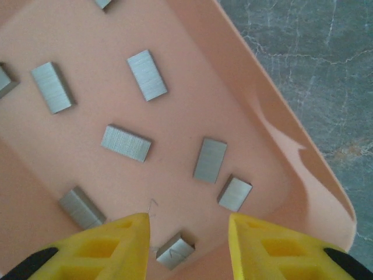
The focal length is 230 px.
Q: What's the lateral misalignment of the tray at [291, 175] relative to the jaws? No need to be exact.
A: 2 inches right
